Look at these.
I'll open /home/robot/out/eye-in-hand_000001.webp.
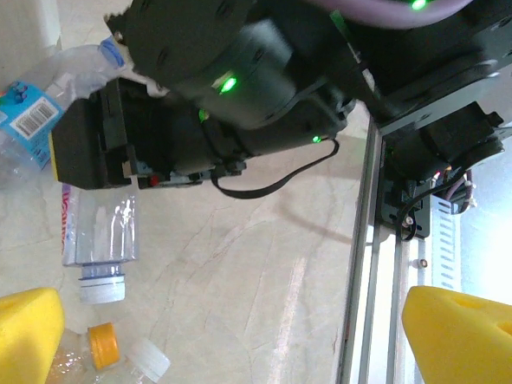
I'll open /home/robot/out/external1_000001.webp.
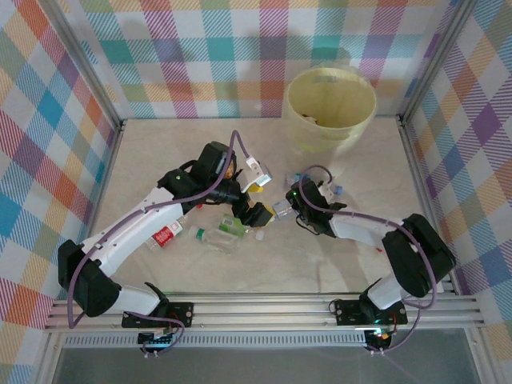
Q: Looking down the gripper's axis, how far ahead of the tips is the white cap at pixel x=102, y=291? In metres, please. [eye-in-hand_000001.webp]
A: 0.118
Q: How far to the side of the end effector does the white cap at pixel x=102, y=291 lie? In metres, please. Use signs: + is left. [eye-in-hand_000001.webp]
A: +0.093
